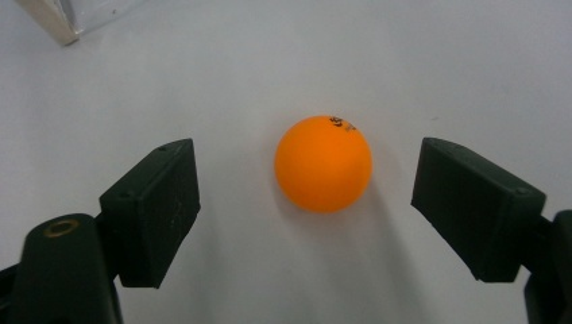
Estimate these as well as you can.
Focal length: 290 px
Width-wise, the orange ping-pong ball at pixel column 323, row 164 comes in at 1.5 inches.
The orange ping-pong ball at pixel column 323, row 164 sits 4.2 inches from the camera.
